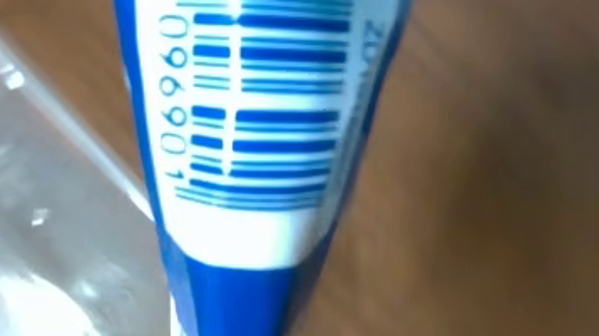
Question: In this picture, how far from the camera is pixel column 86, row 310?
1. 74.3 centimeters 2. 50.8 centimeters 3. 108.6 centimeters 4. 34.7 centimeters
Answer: 4.

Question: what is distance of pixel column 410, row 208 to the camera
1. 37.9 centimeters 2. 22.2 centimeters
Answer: 1.

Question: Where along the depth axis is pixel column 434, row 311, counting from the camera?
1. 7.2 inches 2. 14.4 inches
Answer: 2.

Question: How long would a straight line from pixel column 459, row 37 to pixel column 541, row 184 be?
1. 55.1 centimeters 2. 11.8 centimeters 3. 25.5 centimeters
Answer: 2.

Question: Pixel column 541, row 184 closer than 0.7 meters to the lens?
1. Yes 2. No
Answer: 1.

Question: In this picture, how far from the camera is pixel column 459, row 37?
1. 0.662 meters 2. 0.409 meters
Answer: 2.

